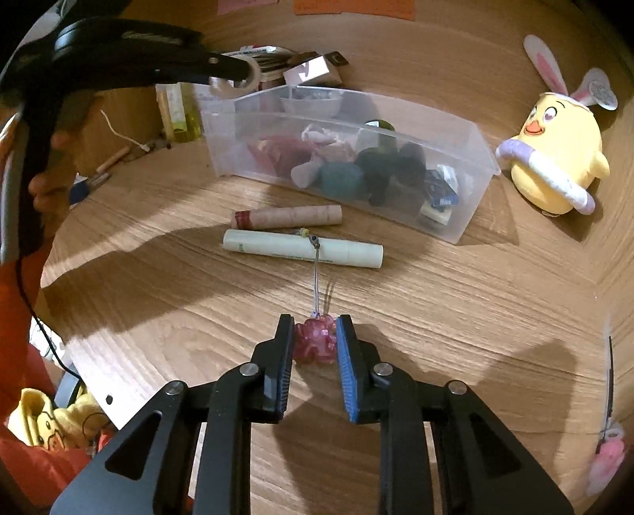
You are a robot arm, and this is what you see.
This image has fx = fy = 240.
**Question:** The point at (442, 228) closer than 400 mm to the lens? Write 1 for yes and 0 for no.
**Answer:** 1

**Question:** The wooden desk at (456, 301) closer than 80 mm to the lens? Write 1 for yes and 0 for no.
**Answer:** 0

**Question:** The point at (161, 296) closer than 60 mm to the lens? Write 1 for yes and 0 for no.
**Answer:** 0

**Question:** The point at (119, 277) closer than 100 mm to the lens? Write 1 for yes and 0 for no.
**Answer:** 0

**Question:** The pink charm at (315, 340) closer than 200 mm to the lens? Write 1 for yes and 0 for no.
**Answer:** 1

